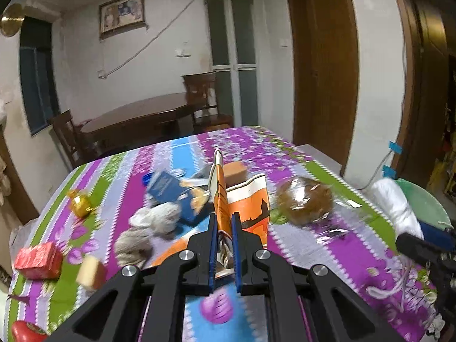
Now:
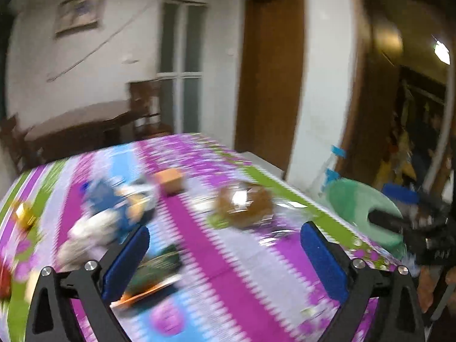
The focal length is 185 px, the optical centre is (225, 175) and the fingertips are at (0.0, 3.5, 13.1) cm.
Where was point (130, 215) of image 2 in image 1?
[194, 206]
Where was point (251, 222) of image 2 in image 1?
[310, 220]
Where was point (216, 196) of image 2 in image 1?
[276, 191]
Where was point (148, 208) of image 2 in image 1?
[211, 201]
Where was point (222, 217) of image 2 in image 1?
[280, 213]
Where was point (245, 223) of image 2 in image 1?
[304, 220]
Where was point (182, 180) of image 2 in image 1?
[244, 174]
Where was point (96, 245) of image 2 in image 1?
[156, 234]
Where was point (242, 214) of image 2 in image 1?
[302, 211]
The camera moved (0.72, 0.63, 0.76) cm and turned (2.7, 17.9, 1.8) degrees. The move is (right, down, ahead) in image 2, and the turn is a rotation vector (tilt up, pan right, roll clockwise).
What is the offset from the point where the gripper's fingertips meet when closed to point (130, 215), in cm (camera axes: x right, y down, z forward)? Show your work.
In image 1: (194, 206)
Lens distortion: too large to triangulate
Depth by eye ≈ 24.8 cm
Right of the camera ≈ -14.3 cm
Down from the camera ≈ 5.9 cm
Offset = (right, down, depth) - fingertips = (-14.3, 5.9, 24.8) - (0.0, 3.5, 13.1) = (-14.3, 2.4, 11.7) cm
Is that point where the fingertips would close? no
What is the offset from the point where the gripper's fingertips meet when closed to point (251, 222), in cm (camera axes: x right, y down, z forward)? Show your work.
In image 1: (310, 220)
Lens distortion: too large to triangulate
Depth by eye ≈ 26.6 cm
Right of the camera ≈ 3.9 cm
Down from the camera ≈ 6.9 cm
Offset = (right, down, depth) - fingertips = (3.9, 6.9, 26.6) - (0.0, 3.5, 13.1) = (3.9, 3.4, 13.5) cm
Is that point where the fingertips would close? no
